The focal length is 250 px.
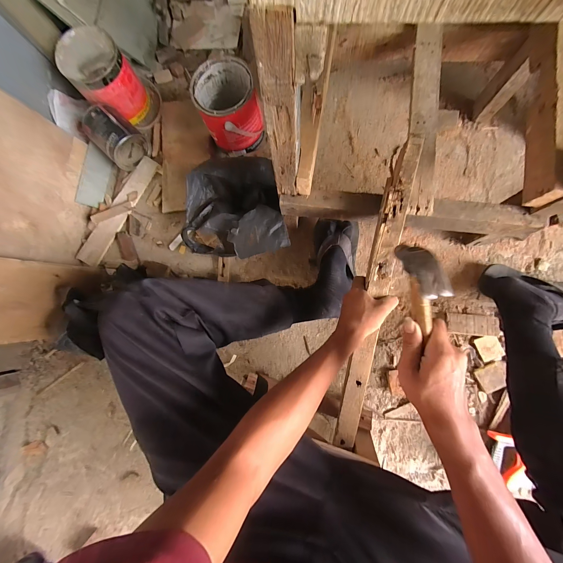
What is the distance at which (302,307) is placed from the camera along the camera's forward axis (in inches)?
21.12

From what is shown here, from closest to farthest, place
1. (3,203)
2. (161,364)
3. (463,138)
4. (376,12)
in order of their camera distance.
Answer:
1. (376,12)
2. (161,364)
3. (3,203)
4. (463,138)

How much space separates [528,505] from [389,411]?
0.269 metres

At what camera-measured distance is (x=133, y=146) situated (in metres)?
0.699

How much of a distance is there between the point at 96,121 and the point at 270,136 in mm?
592

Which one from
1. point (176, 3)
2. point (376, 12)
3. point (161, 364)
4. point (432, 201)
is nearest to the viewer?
point (376, 12)

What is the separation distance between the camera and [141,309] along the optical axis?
39.8 centimetres

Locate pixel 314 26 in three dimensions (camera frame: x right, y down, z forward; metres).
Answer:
(0.028, -0.216, 0.216)

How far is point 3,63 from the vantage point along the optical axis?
61.9cm

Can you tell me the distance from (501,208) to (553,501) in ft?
1.569

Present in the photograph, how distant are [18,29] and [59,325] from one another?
73.4 centimetres

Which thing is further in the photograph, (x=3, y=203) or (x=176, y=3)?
(x=176, y=3)

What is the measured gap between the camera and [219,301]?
18.39 inches

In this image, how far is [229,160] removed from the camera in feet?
1.951

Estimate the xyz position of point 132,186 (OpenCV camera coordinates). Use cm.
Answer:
(-43.7, -27.8, 74.3)

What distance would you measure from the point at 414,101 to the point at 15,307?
94.3cm

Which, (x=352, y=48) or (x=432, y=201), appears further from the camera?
(x=352, y=48)

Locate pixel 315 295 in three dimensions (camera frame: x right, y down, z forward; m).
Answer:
(0.075, 0.030, 0.564)

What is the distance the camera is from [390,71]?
0.718 m

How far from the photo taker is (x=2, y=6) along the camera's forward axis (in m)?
0.579

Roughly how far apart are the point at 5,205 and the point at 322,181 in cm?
76.5

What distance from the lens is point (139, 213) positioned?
2.388 feet

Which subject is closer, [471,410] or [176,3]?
[471,410]
